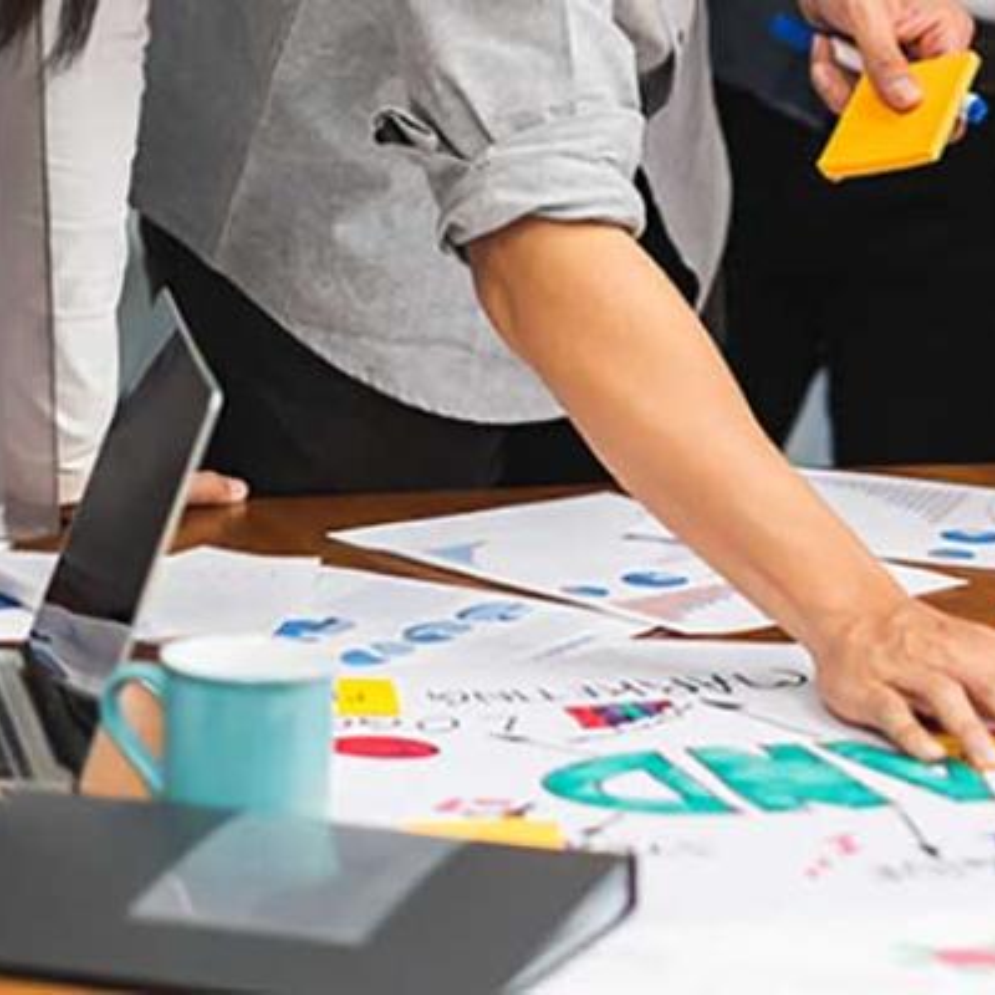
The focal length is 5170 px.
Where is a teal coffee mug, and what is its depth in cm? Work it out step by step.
Location: (235, 725)
Endpoints: (103, 697), (332, 747)
Size in the image = √((332 - 103)² + (747 - 697)²) = 234 px
Actual size ≈ 11.3 cm
Distance = focal length · actual size / size in the image = 5170 · 11.3 / 234 = 249.7 cm
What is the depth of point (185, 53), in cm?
331.5
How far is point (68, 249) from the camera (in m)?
3.214
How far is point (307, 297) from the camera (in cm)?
325.6
